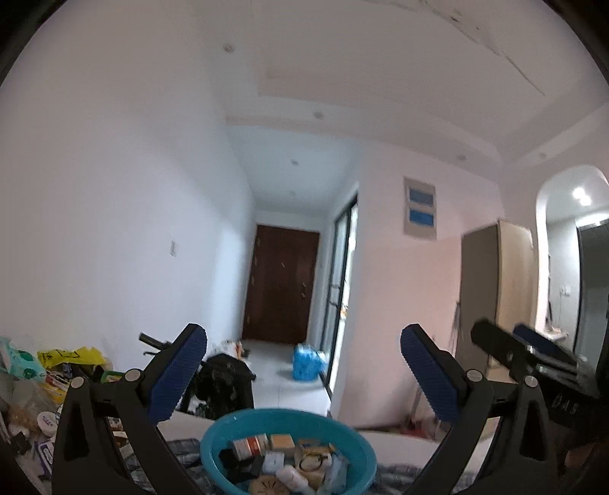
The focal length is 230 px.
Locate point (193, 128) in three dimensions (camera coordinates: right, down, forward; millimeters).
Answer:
(-706, -817, 1207)

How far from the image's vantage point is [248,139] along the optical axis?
201.4 cm

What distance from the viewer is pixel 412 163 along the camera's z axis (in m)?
1.780

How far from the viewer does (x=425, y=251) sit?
1.685m

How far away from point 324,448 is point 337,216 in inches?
118.50

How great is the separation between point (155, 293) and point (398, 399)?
6.251 ft

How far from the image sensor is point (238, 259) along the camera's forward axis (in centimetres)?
322.5

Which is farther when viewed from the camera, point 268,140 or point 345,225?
point 345,225

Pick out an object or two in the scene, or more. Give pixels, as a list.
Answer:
- yellow bag (69,358)
- teal plastic basin (213,449)

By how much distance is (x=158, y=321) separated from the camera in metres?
1.185

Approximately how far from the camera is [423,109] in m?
1.409

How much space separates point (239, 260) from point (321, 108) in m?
2.374

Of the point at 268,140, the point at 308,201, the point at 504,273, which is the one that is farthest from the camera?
the point at 308,201

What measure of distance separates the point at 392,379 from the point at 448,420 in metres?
1.841

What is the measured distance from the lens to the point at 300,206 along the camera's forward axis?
386.9cm

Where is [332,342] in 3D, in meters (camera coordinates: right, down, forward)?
(0.331, 0.983, 2.565)

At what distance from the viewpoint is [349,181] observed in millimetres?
2488

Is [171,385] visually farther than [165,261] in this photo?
No
